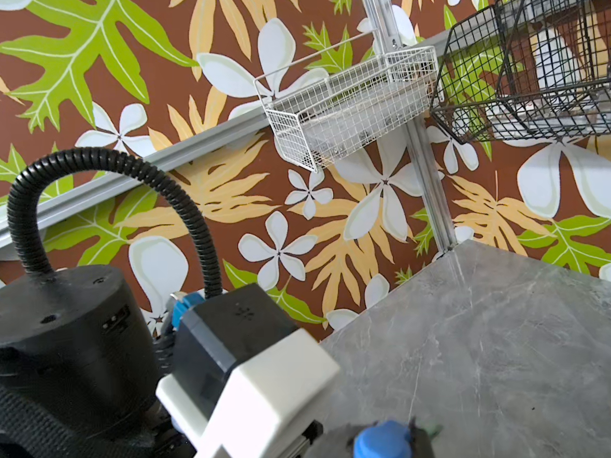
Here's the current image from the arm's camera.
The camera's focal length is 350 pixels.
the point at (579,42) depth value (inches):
14.8
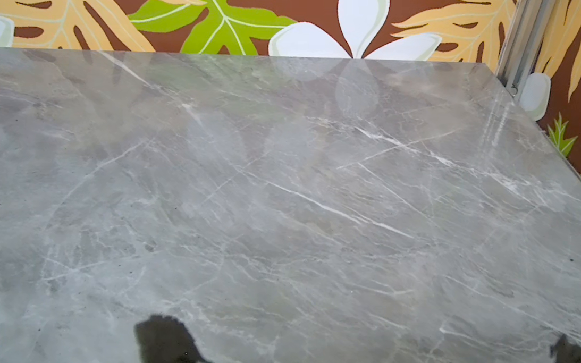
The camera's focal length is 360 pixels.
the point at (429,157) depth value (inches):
12.4
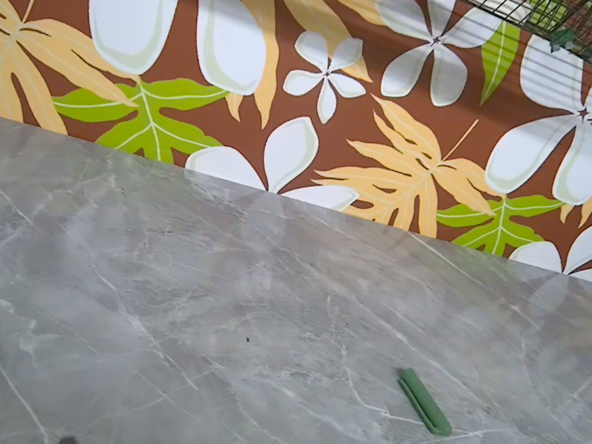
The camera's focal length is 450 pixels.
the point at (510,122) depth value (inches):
23.0
